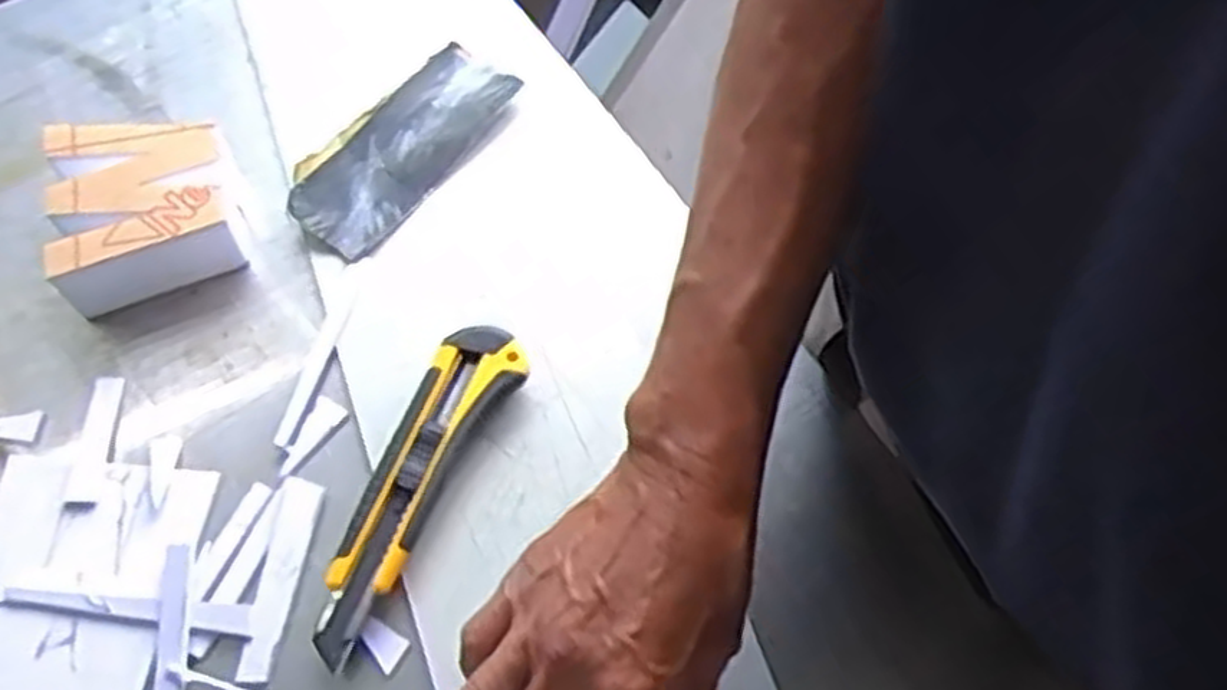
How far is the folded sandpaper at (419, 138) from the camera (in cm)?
55.2
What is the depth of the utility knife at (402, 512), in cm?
47.4
